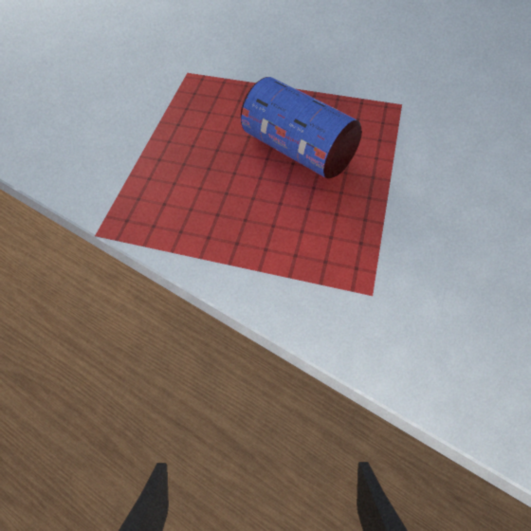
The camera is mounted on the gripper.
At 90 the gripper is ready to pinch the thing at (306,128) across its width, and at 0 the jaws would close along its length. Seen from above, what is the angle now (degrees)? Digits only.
40
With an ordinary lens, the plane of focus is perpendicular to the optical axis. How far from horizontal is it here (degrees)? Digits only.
32
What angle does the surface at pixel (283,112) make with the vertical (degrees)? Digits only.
56
